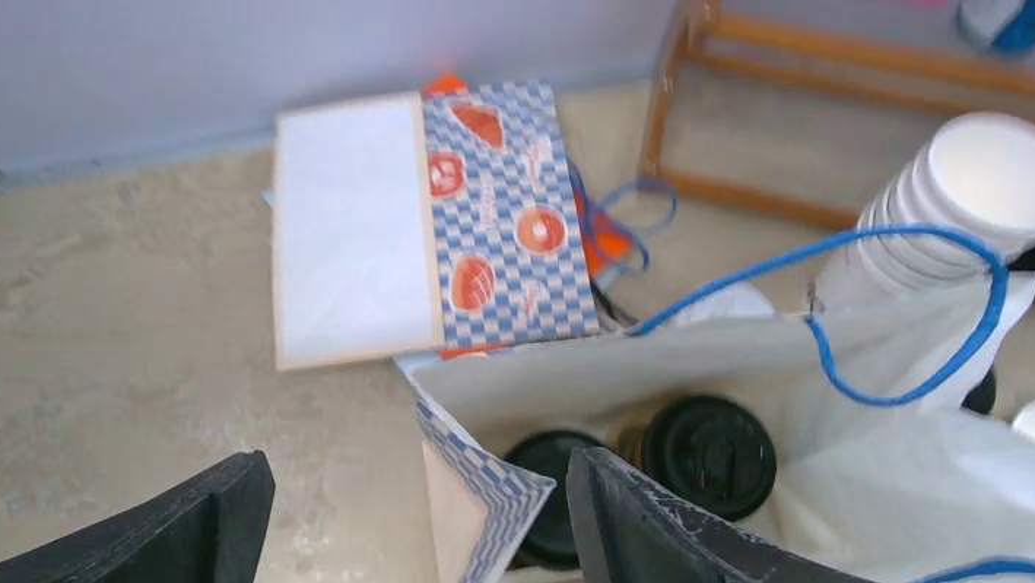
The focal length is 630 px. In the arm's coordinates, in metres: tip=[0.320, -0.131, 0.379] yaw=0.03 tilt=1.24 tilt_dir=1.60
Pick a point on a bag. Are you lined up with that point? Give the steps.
Bag: at (916, 493)
Going straight down, the gripper lands at: (439, 576)
Offset right in the picture ≈ 0.243 m
Offset up in the picture ≈ 0.027 m
Picture right, in the arm's axes = (cos(yaw), sin(yaw)) = (cos(0.03), sin(0.03)) = (1.000, 0.030)
Picture up, in the arm's axes = (-sin(yaw), cos(yaw)) = (-0.030, 1.000)
Move = offset right × picture right + offset up × picture up = 0.243 × (1.000, 0.030) + 0.027 × (-0.030, 1.000) = (0.242, 0.034) m
New position = tip + move = (0.320, -0.131) + (0.242, 0.034) = (0.562, -0.097) m
Distance to move = √(0.242² + 0.034²) = 0.244 m
Lined up (within 0.02 m)? 0.244 ≥ 0.02, so no
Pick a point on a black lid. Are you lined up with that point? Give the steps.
Black lid: at (710, 453)
Going straight down, the gripper lands at: (439, 576)
Offset right in the picture ≈ 0.177 m
Offset up in the picture ≈ 0.069 m
Picture right, in the arm's axes = (cos(yaw), sin(yaw)) = (cos(0.03), sin(0.03)) = (1.000, 0.030)
Picture up, in the arm's axes = (-sin(yaw), cos(yaw)) = (-0.030, 1.000)
Move = offset right × picture right + offset up × picture up = 0.177 × (1.000, 0.030) + 0.069 × (-0.030, 1.000) = (0.175, 0.074) m
New position = tip + move = (0.320, -0.131) + (0.175, 0.074) = (0.495, -0.057) m
Distance to move = √(0.175² + 0.074²) = 0.190 m
Lined up (within 0.02 m)? 0.190 ≥ 0.02, so no
